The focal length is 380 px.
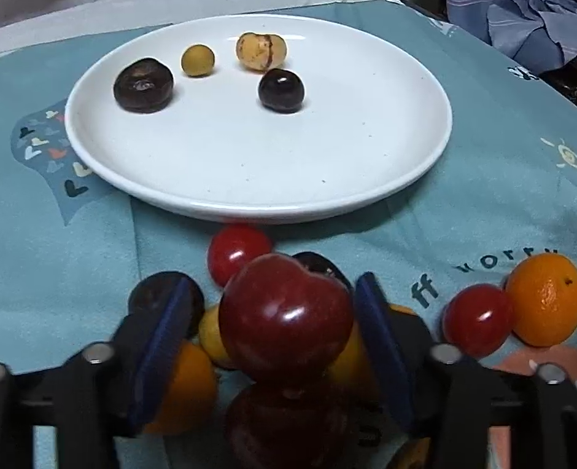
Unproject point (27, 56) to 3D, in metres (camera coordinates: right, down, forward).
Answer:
(-0.295, -0.191, 0.315)

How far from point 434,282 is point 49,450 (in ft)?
0.597

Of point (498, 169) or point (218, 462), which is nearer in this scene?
point (218, 462)

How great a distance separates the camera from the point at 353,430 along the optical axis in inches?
4.99

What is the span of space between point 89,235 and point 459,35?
1.537ft

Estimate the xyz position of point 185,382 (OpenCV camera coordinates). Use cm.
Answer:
(-3.2, 4.8, 11.1)

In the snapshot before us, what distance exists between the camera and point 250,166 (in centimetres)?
21.2

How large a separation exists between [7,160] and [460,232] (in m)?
0.289

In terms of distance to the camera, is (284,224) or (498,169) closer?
(284,224)

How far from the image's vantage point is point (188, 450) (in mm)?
119

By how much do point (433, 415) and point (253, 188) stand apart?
0.154 m

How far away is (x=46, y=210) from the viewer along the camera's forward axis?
17.7 cm

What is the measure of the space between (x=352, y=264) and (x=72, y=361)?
0.130 m

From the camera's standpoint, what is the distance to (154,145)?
0.218 m

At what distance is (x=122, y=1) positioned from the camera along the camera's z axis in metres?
0.421

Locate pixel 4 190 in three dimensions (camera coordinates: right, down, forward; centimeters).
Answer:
(-17.6, -2.1, 18.5)

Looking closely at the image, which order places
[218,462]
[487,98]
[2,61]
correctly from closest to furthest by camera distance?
[218,462], [487,98], [2,61]

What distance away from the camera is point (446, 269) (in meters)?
0.174

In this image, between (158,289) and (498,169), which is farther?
(498,169)

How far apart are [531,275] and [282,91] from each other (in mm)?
185

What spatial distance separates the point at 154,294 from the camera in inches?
5.38

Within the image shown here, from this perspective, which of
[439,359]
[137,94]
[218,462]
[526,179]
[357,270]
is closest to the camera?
[439,359]

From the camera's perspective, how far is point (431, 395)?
7.2cm
